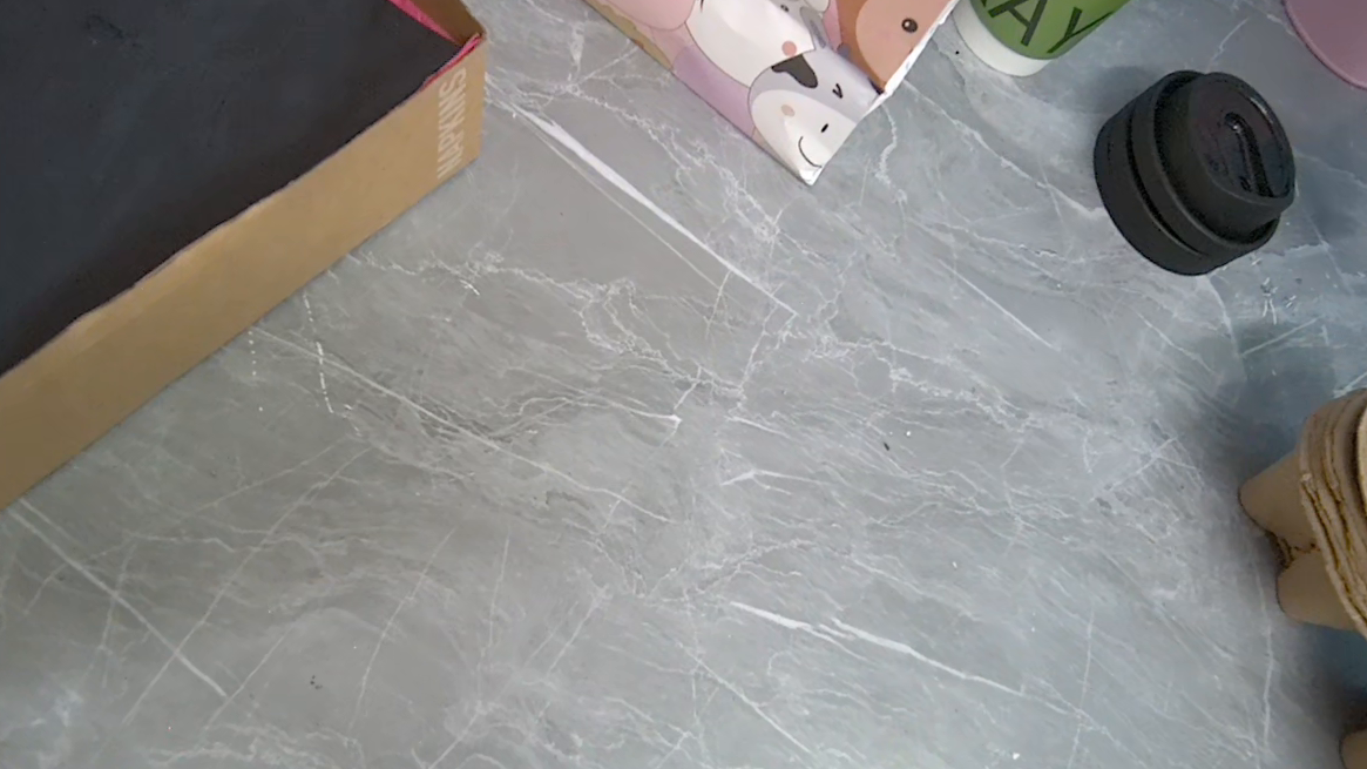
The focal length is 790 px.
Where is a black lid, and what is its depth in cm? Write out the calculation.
Pixel: (1193, 155)
Edges: (1110, 212), (1281, 126)
Size in pixels = √((1281 − 1110)² + (212 − 126)²) = 191 px
Actual size ≈ 8.9 cm
Depth = focal length × actual size ÷ size in pixels = 790 × 8.9 ÷ 191 = 36.8 cm
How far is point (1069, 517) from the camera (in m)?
0.336
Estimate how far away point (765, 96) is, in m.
0.313
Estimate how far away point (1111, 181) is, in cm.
38.4
